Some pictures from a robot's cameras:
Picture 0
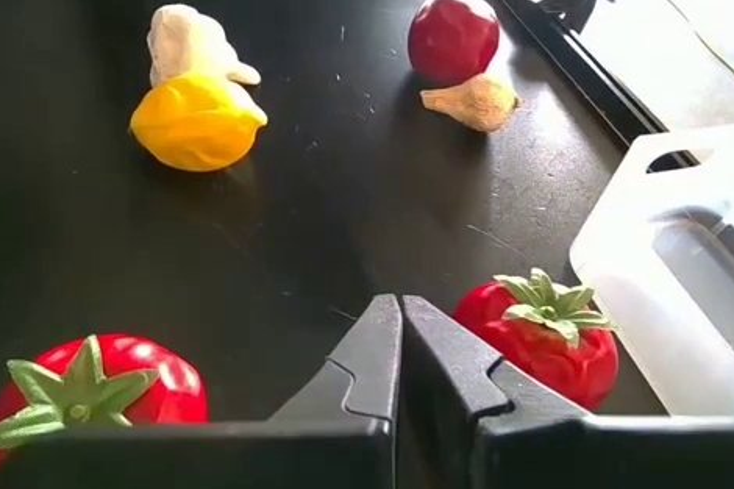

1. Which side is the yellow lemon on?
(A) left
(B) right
A
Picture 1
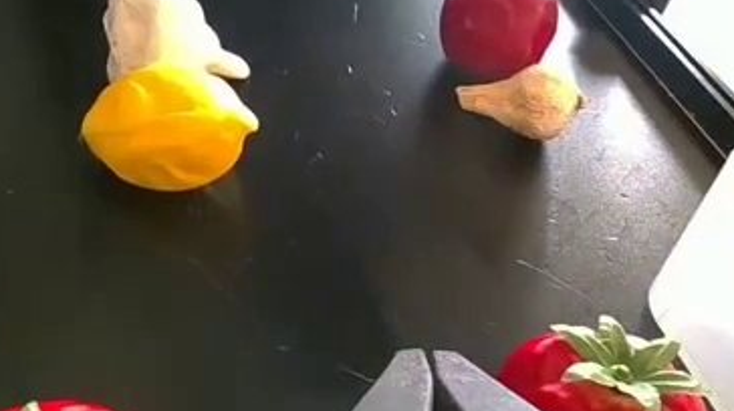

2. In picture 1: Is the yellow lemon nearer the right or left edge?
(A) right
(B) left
B
